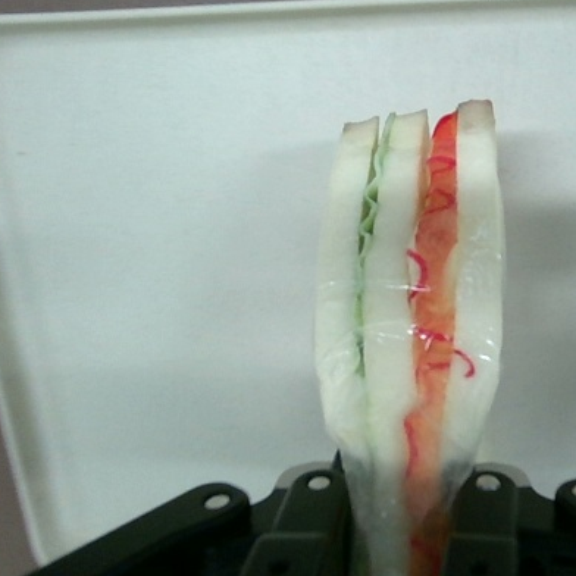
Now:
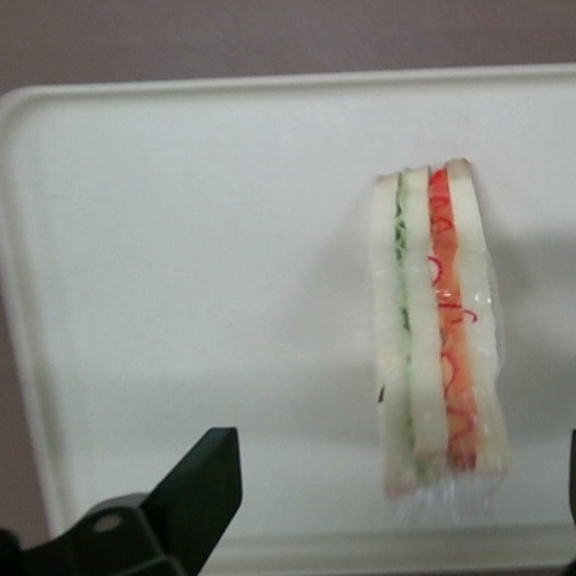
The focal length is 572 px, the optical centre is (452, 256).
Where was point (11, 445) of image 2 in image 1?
out of view
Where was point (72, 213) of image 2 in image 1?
[38, 174]
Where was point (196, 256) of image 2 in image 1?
[186, 225]
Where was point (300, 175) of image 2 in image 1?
[310, 126]
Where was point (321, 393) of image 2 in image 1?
hidden
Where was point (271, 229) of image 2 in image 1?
[275, 193]
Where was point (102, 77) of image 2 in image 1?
[66, 4]
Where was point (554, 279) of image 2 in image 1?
out of view
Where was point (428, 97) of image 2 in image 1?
[467, 28]
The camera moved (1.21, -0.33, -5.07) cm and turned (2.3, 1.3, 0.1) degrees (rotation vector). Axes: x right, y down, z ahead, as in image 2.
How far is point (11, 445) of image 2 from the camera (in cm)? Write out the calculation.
Same point in image 1: out of view, so can't triangulate
Estimated depth ≈ 31.0 cm
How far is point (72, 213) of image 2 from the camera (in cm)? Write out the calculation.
Same point in image 1: (38, 174)
Lens distortion: small
With the camera's turn undone = (38, 174) rotated by (-2.3, -1.3, -0.1) degrees = (20, 197)
Parallax in x = 20 - 72 = -52 px
Pixels from centre = 20 - 452 = -432 px
Depth = (focal length * move right - pixels from centre * move ahead) / parallax = (572 * 1.21 - (-432) * (-5.07)) / (-52) = (692.12 - 2190.24) / (-52) = -1498.12 / (-52) = 28.8 cm
